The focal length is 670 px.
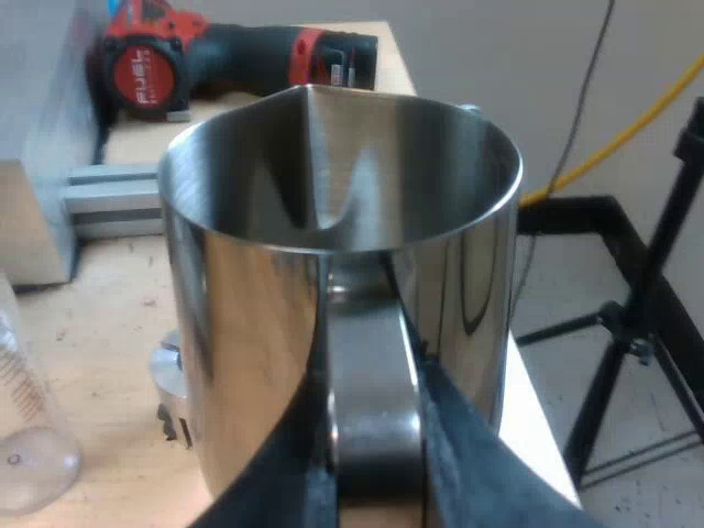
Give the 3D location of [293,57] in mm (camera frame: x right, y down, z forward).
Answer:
(-47, -151, 466)

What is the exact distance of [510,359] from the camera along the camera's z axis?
328mm

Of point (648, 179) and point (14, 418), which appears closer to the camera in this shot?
point (14, 418)

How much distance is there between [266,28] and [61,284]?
23.8 centimetres

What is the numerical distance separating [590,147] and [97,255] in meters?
1.074

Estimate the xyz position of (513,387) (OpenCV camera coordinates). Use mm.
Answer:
(71, 53, 316)

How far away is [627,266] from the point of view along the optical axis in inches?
53.36

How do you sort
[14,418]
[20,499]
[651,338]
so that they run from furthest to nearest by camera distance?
[651,338]
[20,499]
[14,418]

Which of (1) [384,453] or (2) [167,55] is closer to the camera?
(1) [384,453]

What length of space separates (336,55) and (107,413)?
0.287 meters

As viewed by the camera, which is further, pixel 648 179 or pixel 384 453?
pixel 648 179

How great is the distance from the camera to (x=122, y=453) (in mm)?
286

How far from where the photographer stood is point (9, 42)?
383 mm

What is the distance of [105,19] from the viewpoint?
1.643ft

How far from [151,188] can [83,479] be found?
16.2cm

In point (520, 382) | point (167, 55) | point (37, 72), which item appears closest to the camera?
point (520, 382)

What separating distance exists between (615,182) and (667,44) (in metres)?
0.312

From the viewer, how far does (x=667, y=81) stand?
45.69 inches

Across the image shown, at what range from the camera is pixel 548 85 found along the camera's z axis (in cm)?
116.6

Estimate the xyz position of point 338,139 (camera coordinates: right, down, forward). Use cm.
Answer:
(-0.6, -3.8, 18.5)

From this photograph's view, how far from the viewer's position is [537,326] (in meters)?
1.264

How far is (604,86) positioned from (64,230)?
1.049 meters

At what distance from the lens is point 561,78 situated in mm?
1160
